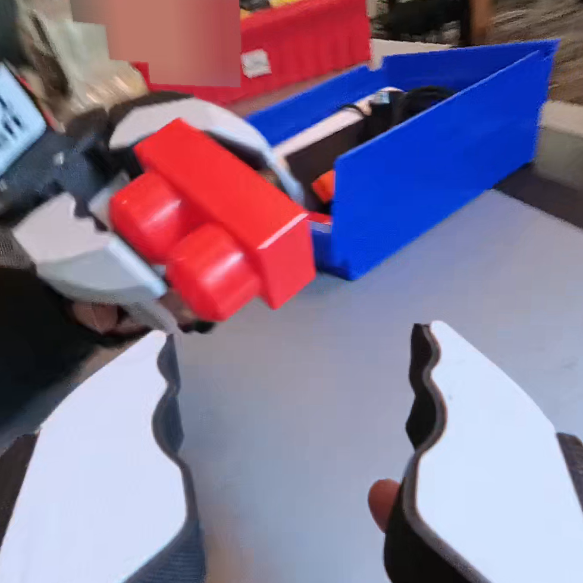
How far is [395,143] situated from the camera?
1.203 feet

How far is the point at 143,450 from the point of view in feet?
0.272

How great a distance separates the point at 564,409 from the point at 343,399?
119 millimetres

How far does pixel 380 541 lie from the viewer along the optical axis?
0.656ft

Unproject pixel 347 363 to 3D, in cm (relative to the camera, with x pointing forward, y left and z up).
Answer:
(31.1, -3.7, -5.0)

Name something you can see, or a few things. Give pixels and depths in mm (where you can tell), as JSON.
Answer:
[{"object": "grey table", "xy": [532, 379]}, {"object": "blue bin", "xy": [439, 162], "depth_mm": 410}, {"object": "red block", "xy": [222, 218], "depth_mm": 141}]

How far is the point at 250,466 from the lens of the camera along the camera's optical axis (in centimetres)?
25.7

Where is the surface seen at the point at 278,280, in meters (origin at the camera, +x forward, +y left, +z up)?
(0.146, 0.004, 0.002)

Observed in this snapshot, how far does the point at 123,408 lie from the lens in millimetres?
94

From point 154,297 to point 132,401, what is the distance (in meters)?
0.056

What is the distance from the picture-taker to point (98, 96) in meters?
1.246

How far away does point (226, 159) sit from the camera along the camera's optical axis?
154mm

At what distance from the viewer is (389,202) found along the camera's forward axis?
38.9 centimetres
